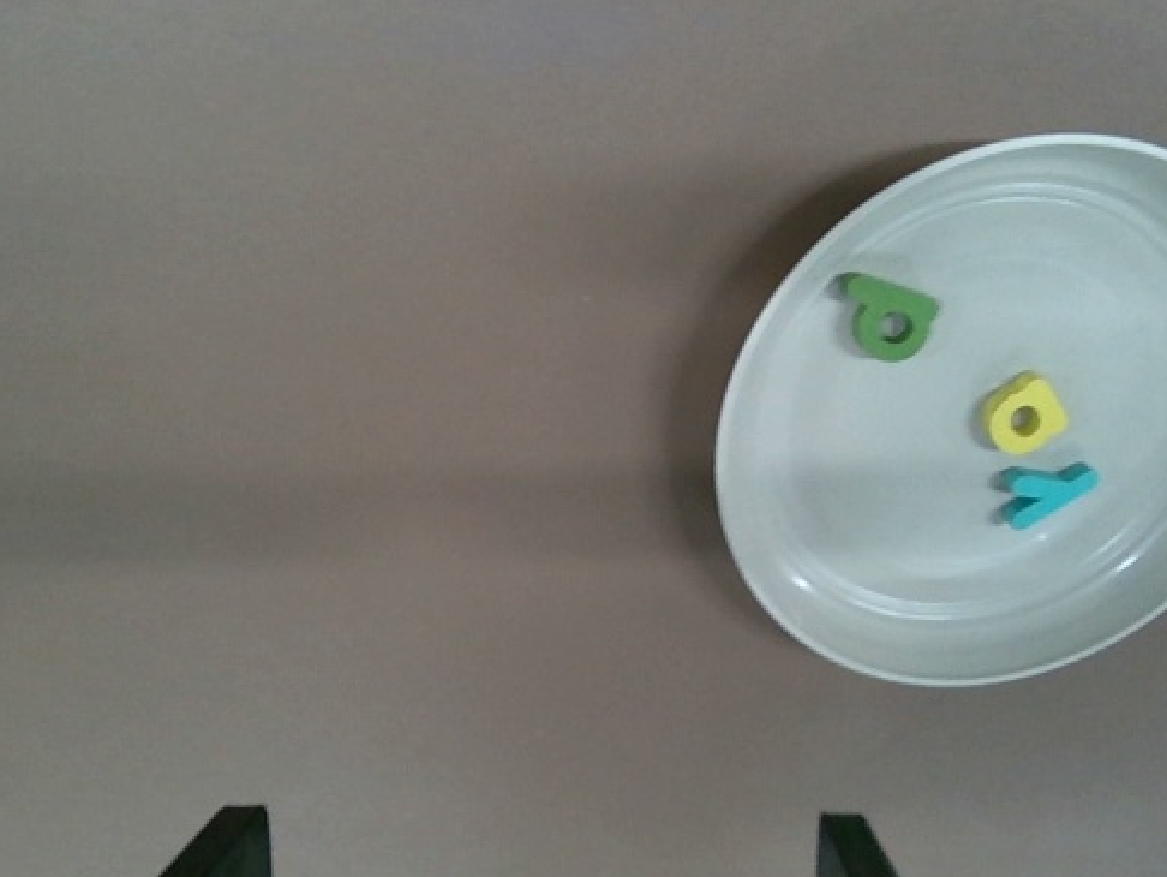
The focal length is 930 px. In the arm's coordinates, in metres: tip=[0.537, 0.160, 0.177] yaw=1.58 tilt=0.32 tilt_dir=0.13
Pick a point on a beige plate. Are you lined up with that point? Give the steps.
Beige plate: at (1112, 551)
Where the gripper would land: (554, 446)
Gap right in the image ≈ 0.212 m
Gap up in the image ≈ -0.048 m
Image right, in the arm's axes = (cos(yaw), sin(yaw)) = (cos(1.58), sin(1.58)) = (-0.009, 1.000)
Image up, in the arm's axes = (-sin(yaw), cos(yaw)) = (-1.000, -0.009)
Move = gap right * image right + gap up * image up = 0.212 * (-0.009, 1.000) + (-0.048) * (-1.000, -0.009) = (0.046, 0.212) m
Target = tip + move = (0.537, 0.160) + (0.046, 0.212) = (0.583, 0.372) m
Length of the move = sqrt(0.046^2 + 0.212^2) = 0.217 m
Lined up (within 0.02 m)? 0.217 >= 0.02, so no
